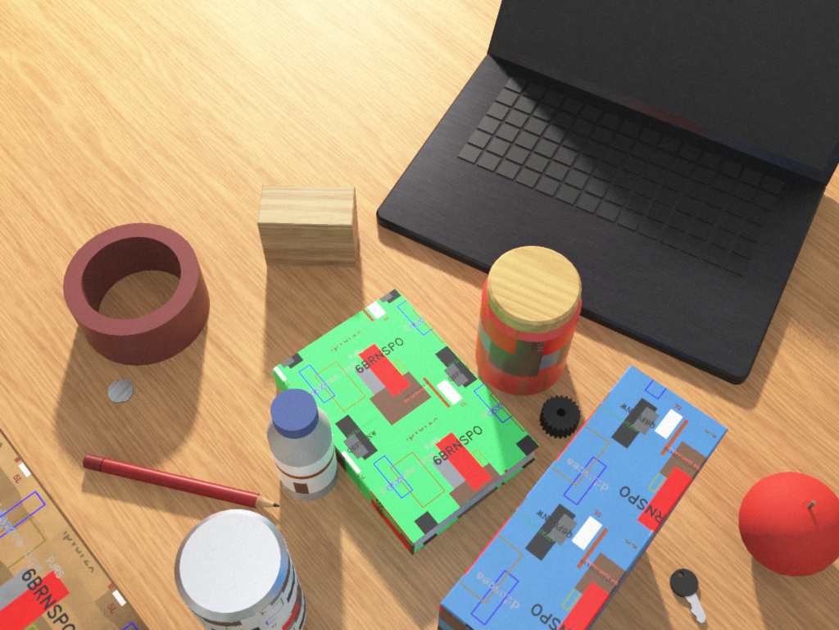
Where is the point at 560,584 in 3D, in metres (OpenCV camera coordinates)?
(0.068, 0.130, 0.468)

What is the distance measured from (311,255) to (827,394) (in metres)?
0.422

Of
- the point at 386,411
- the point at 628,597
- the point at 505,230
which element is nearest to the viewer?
the point at 628,597

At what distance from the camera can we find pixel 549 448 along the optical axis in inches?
28.75

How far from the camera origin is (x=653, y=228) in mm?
819

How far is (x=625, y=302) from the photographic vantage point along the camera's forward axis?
78.3 centimetres

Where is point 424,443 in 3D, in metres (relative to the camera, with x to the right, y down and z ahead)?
(0.004, 0.093, 0.704)

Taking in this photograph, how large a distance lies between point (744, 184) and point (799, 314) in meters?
0.127

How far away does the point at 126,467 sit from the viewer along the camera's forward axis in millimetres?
709

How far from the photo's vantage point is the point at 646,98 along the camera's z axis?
88.0 centimetres

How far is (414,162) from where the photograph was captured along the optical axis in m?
0.855

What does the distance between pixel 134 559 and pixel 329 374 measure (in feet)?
0.623

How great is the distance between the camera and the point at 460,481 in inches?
27.14

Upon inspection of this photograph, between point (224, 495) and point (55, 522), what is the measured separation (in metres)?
0.991

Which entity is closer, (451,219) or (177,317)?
(177,317)

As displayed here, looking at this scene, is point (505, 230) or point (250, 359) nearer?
point (250, 359)

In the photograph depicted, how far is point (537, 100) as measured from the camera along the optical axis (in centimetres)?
89.4
